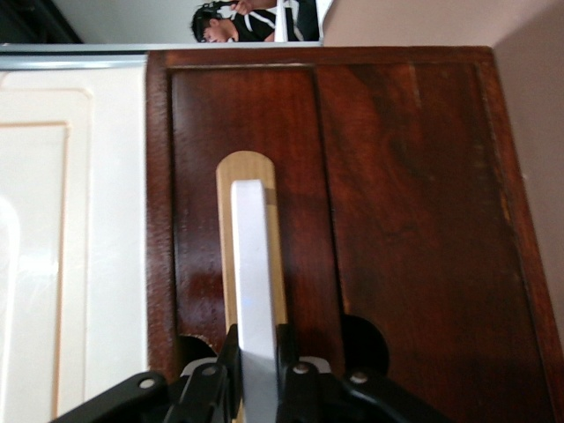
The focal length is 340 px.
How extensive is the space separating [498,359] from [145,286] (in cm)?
17.6

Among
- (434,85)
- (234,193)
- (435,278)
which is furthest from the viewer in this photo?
(434,85)

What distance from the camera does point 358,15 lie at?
1.424 ft

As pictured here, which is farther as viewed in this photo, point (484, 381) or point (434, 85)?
point (434, 85)

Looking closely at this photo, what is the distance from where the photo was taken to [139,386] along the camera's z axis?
0.105 metres

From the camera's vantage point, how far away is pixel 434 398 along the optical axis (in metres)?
0.163

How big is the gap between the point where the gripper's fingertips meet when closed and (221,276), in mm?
30

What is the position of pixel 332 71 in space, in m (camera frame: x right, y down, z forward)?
(0.027, -0.081, 0.191)

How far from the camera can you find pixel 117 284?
0.532 feet

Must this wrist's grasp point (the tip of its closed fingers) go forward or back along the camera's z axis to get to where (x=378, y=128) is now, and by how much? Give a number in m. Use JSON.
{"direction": "forward", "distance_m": 0.023}

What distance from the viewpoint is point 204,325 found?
0.529 ft

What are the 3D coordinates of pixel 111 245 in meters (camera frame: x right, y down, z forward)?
(-0.084, 0.014, 0.165)

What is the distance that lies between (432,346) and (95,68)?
0.227 m

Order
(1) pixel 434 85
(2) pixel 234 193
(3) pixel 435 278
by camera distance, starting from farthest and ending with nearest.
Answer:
(1) pixel 434 85 → (3) pixel 435 278 → (2) pixel 234 193

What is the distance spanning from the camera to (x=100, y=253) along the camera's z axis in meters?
0.164

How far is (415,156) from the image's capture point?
0.606ft

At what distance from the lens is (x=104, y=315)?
6.27 inches

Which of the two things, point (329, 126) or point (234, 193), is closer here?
point (234, 193)

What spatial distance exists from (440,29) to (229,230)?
0.230 m

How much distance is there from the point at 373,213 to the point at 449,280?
5.2 centimetres

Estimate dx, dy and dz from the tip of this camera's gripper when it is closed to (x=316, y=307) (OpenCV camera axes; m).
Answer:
(0.028, -0.008, 0.003)

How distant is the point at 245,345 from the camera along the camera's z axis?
131 mm

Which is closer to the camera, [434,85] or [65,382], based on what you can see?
[65,382]

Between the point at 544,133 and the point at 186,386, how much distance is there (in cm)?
20.2

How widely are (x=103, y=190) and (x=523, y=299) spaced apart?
8.70 inches

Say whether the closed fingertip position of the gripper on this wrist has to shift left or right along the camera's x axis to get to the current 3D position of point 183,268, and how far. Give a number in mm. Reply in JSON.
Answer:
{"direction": "left", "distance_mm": 37}

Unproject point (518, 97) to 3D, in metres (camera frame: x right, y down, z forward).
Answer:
(0.130, -0.066, 0.188)
